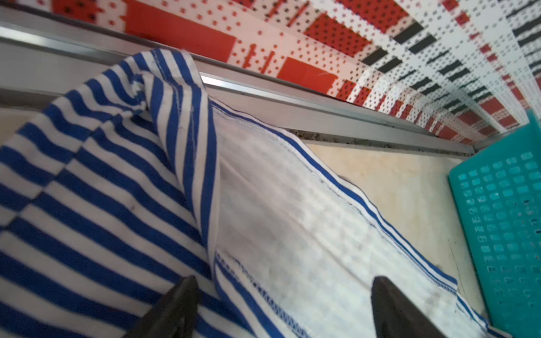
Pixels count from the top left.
**What depth would a depth sensor at the camera report for the point at (348, 219)?
a) 0.33 meters b) 0.04 meters c) 0.16 meters d) 0.08 meters**
c) 0.16 meters

**What's the range from the camera to the point at (477, 20)?
a) 0.10 meters b) 0.34 meters c) 0.19 meters d) 0.06 meters**
c) 0.19 meters

**dist the point at (387, 51) to the point at (17, 89)?
a) 0.25 meters b) 0.40 meters c) 0.65 meters d) 1.04 meters**
a) 0.25 meters

**From this vantage point, how far off is the point at (17, 89)?
a) 0.04 meters b) 0.09 meters c) 0.42 meters d) 0.19 meters**
b) 0.09 meters

**Which of the point at (101, 103) or the point at (387, 51) is the shorter distance from the camera?
a) the point at (101, 103) b) the point at (387, 51)**
a) the point at (101, 103)

**Along the viewing direction, how far away is the point at (117, 154)?
a) 0.10 meters b) 0.16 meters**
a) 0.10 meters

**Using depth, how far is the point at (477, 20) from the point at (348, 219)?
a) 0.11 meters b) 0.20 meters**
b) 0.20 meters

